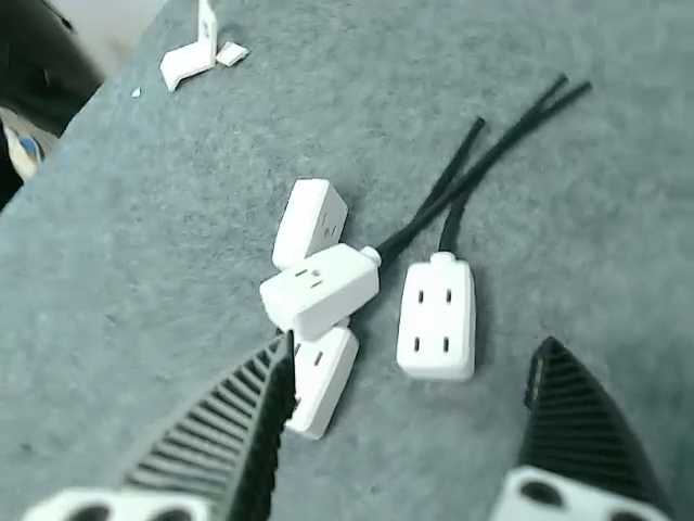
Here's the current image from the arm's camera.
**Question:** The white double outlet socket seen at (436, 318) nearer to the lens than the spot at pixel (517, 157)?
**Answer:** yes

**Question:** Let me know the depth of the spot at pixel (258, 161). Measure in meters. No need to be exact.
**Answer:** about 0.27 meters

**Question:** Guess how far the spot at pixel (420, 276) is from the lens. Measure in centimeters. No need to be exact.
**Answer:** about 19 centimeters

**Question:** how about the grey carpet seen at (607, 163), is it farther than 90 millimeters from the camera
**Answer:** yes

